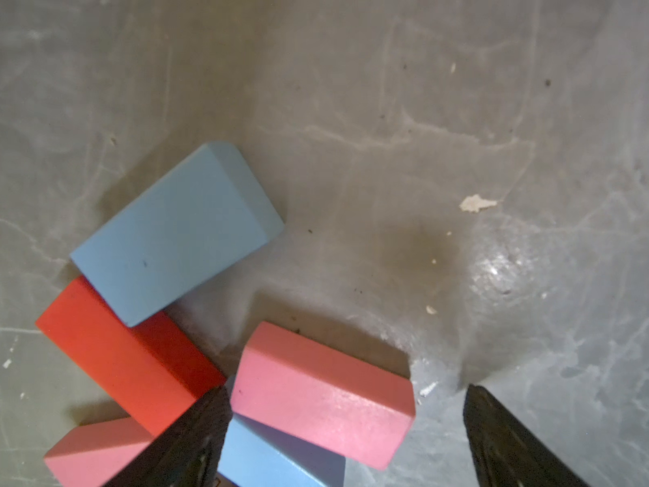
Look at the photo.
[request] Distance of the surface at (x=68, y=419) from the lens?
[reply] 5.6in.
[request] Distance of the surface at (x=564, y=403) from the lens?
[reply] 3.8in.
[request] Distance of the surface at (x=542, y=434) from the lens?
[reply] 4.0in.
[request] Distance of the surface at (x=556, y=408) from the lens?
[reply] 3.8in.
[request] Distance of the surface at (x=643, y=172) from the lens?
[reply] 2.8in.
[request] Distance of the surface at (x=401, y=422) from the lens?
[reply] 3.6in.
